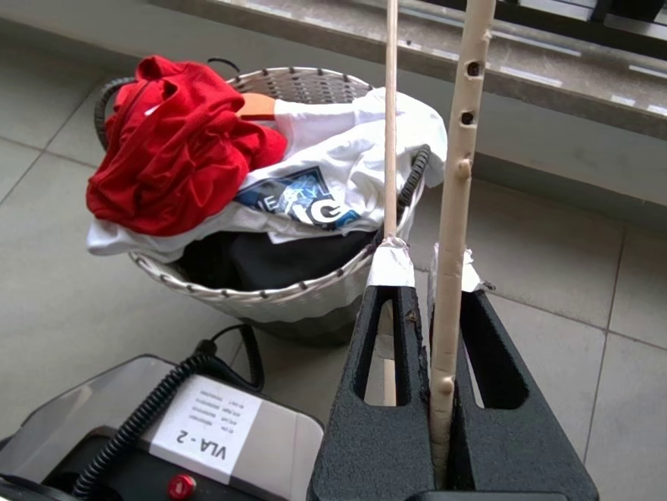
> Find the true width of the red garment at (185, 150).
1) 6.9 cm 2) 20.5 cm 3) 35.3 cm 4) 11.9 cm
2
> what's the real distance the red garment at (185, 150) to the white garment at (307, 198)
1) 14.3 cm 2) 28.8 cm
1
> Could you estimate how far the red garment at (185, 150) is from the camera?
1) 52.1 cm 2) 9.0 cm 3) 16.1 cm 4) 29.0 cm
1
